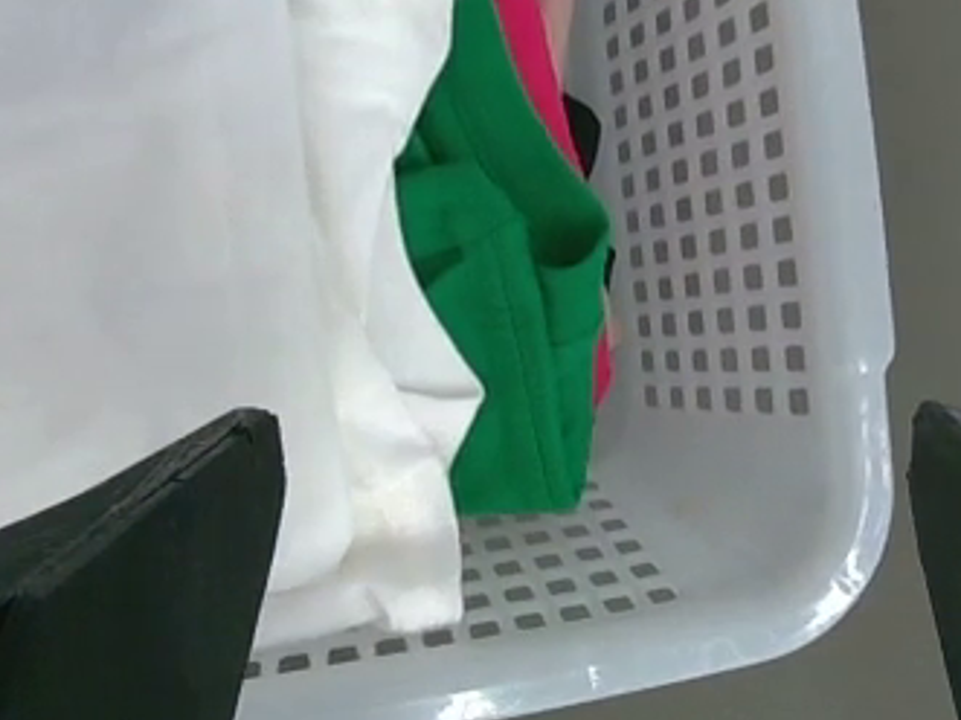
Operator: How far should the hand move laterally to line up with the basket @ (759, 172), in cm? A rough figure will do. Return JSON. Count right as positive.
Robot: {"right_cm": 4}
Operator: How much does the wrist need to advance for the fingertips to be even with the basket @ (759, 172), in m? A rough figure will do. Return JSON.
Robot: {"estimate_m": 0.12}
